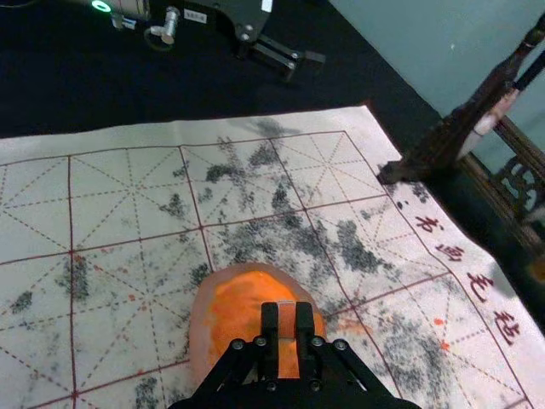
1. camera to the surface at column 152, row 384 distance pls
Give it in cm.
20.8
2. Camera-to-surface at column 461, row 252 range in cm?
30.9
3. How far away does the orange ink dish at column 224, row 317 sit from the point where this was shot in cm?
22.9
